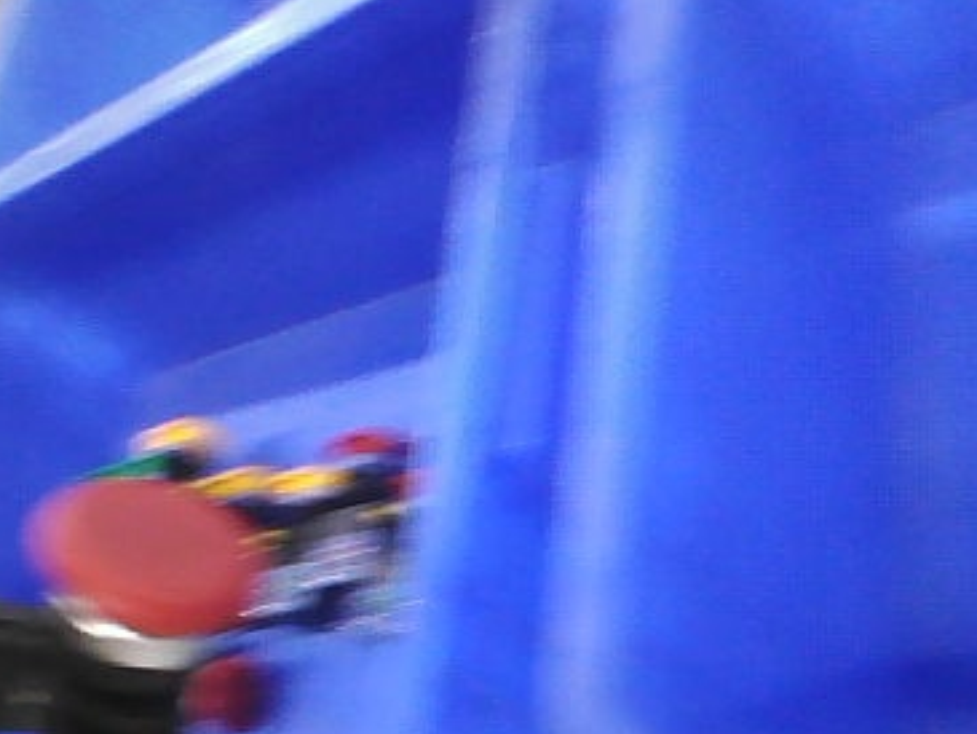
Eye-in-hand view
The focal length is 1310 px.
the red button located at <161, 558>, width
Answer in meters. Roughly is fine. 0.04
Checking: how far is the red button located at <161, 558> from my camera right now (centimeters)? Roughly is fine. 22
